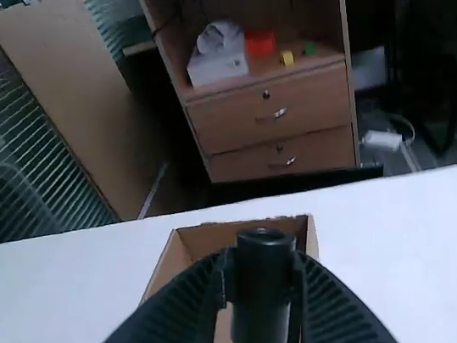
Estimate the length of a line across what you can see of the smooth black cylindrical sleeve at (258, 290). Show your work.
Real size ~ 1.9 cm
Endpoints: (234, 288), (292, 293)
Size in pixels = sqrt((292 - 234)**2 + (293 - 288)**2) = 58 px
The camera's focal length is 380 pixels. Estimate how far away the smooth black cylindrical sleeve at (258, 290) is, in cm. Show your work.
Depth = focal length * real size / size in pixels = 380 * 1.9 / 58 = 12.4 cm
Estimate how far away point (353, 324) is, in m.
0.095
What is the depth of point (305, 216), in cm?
37.0
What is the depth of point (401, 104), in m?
1.542
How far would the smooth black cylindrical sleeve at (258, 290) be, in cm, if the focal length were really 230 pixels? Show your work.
Depth = focal length * real size / size in pixels = 230 * 1.9 / 58 = 7.5 cm
